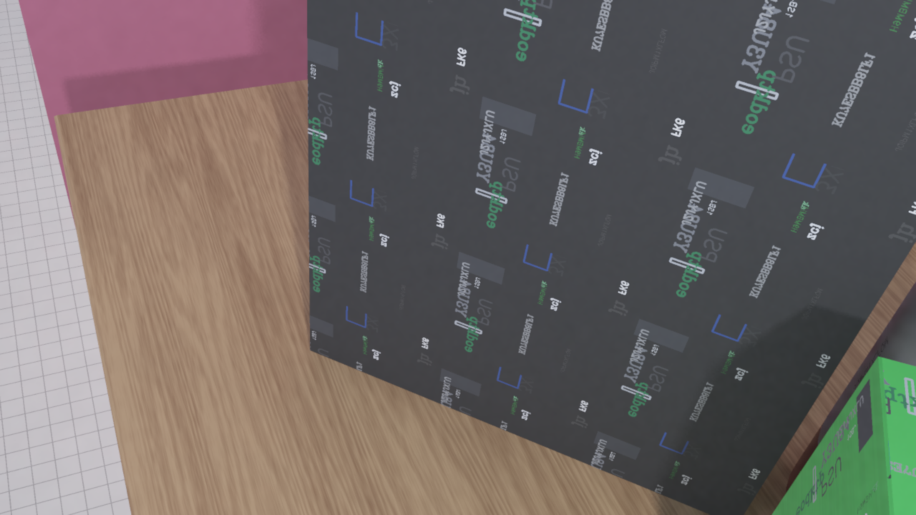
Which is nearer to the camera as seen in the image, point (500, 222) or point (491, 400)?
point (500, 222)

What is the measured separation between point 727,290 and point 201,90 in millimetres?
605

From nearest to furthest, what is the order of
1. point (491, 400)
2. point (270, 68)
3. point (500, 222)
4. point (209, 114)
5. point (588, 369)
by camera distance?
1. point (500, 222)
2. point (588, 369)
3. point (491, 400)
4. point (209, 114)
5. point (270, 68)

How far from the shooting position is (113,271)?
1.605 ft

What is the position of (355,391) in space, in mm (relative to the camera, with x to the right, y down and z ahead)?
(-50, 65, 452)

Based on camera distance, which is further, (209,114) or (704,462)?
(209,114)

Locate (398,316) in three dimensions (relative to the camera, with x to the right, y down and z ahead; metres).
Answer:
(-0.027, 0.027, 0.421)

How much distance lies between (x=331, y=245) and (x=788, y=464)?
24.1cm

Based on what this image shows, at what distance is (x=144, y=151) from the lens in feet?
1.834

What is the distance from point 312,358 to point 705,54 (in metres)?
0.258

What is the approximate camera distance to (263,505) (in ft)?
1.326

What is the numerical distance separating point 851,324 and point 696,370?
65 mm

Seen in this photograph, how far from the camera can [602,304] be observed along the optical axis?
366 millimetres

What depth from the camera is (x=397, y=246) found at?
1.284 ft

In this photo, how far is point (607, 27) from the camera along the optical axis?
0.290m

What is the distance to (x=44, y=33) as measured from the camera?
0.732 meters

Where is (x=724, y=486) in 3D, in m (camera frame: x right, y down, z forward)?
(0.116, 0.099, 0.407)

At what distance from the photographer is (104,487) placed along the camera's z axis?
4.353 feet

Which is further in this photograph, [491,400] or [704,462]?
[491,400]

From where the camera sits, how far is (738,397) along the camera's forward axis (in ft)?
1.211

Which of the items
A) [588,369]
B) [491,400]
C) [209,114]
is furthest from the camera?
[209,114]

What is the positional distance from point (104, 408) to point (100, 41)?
2.676ft

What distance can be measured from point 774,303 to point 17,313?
1.459 meters
